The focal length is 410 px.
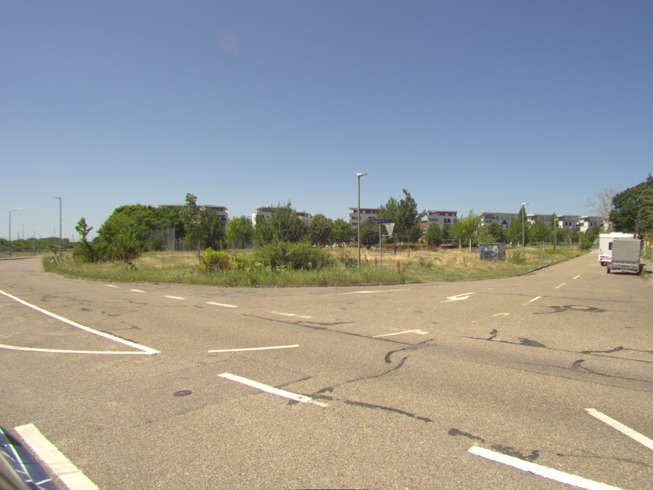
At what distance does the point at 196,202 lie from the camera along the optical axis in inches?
1334

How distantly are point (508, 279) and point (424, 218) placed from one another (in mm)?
16443

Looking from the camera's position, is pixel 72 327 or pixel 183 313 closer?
pixel 72 327

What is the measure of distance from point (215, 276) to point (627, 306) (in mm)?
16189

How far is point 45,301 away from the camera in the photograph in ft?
45.1

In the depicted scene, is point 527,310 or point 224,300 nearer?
point 527,310

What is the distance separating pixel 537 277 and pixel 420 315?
1681 centimetres

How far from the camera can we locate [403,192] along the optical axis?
130 feet

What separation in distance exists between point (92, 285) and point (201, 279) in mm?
6135

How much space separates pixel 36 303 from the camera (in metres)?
13.2

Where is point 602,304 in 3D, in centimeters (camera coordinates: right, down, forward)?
(812, 169, 1184)

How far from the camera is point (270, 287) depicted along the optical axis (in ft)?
60.9

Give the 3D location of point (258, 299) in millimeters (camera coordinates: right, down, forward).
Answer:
(-2407, 1879, 14480)

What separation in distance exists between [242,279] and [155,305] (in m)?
6.19

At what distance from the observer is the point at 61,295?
623 inches

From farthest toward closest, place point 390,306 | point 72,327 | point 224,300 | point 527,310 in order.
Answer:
1. point 224,300
2. point 390,306
3. point 527,310
4. point 72,327

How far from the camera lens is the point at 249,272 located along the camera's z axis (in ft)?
67.1

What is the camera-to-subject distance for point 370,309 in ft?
36.8

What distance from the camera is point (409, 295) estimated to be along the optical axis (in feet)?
49.7

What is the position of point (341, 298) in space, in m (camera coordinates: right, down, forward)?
(0.53, 1.86, 14.51)

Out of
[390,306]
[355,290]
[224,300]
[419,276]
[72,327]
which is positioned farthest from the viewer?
[419,276]

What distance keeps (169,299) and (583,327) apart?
1251cm

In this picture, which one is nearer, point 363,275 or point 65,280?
point 363,275
